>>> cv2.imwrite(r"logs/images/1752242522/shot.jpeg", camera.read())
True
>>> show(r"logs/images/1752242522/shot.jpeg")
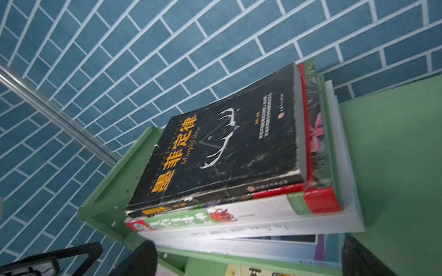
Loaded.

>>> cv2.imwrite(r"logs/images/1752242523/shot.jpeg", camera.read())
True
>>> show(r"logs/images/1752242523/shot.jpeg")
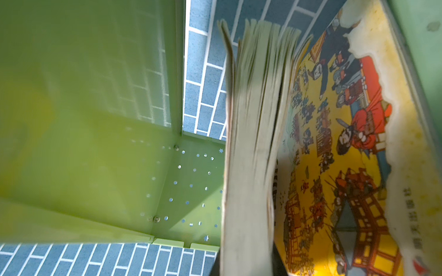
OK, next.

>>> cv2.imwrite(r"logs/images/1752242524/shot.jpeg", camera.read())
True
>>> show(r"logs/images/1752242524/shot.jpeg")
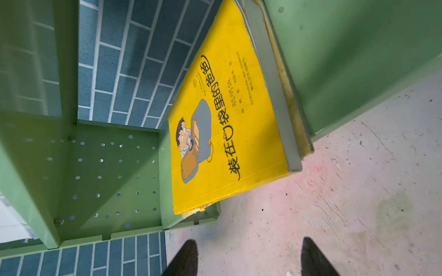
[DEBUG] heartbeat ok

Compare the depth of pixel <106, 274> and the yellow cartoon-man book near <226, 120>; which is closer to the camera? The yellow cartoon-man book near <226, 120>
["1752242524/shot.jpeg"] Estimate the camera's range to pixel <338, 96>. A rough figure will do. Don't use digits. Eleven centimetres
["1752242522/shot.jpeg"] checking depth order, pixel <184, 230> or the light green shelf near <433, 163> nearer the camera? The light green shelf near <433, 163>
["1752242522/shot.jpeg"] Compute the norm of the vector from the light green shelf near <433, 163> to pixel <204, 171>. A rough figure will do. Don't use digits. Twenty centimetres
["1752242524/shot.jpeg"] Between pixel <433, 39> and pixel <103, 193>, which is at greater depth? Pixel <103, 193>
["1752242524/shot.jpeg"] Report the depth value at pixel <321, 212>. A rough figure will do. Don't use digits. Twenty-five centimetres
